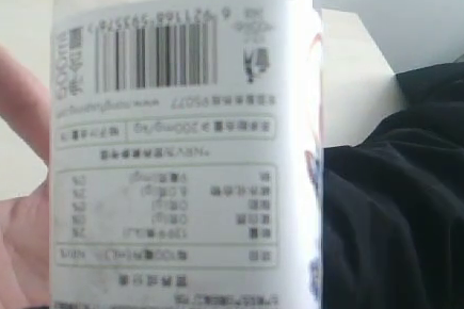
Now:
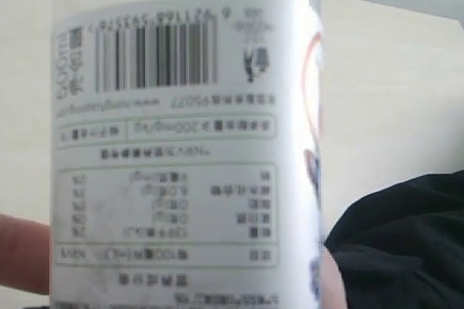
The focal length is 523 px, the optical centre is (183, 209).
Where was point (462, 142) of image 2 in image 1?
[356, 123]
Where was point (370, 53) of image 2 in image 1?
hidden
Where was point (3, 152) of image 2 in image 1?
out of view
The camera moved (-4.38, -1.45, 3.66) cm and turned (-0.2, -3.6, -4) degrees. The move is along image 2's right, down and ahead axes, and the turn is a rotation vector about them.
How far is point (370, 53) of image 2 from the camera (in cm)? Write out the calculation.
Same point in image 1: hidden, so can't triangulate
Depth by eye ~ 49.2 cm
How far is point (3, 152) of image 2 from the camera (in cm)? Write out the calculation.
Same point in image 1: out of view, so can't triangulate
Depth by eye ~ 25.7 cm
